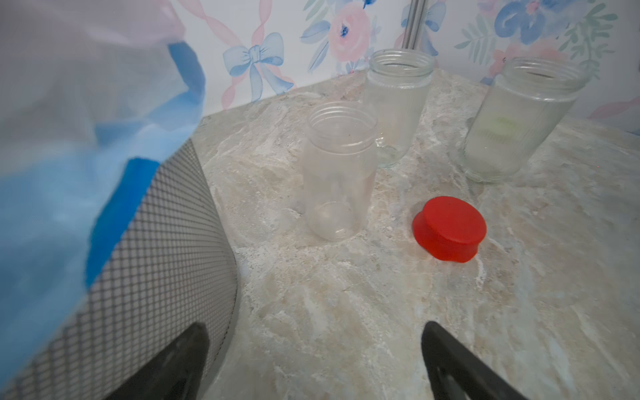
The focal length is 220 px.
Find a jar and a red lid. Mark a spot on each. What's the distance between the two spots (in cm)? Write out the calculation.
Jar: pixel (532, 95), depth ≈ 24.0 cm
Red lid: pixel (450, 227), depth ≈ 24.0 cm
Gap across the image ≈ 15.9 cm
Depth gap = 24.0 − 24.0 = 0.0 cm
Straight-line distance = √(gap across the image² + depth gap²) = √(15.9² + 0.0²) = 15.9 cm
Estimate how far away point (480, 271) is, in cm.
23.7
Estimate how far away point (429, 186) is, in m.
0.32
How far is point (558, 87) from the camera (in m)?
0.22
